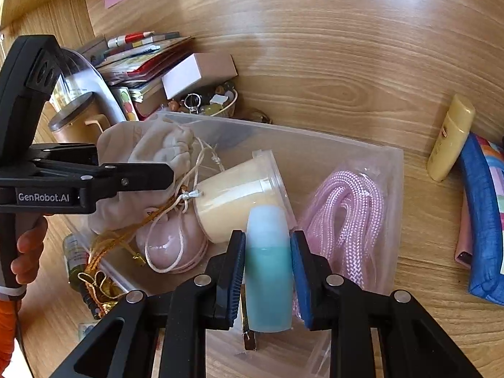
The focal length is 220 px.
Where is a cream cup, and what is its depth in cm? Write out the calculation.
Position in the image: (237, 196)
Edges: (196, 215), (284, 186)
Apparent size = sqrt((284 - 196)^2 + (215 - 186)^2) = 93 px
Actual size ≈ 6.6 cm
Depth = focal length * actual size / apparent size = 220 * 6.6 / 93 = 15.6 cm
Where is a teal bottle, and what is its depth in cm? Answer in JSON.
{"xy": [269, 268], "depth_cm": 10.2}
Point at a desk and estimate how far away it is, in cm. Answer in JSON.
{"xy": [378, 69], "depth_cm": 20.5}
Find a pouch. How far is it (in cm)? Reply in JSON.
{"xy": [150, 156], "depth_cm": 15.6}
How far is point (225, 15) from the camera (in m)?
0.226
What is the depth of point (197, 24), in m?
0.246
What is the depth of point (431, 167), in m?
0.215
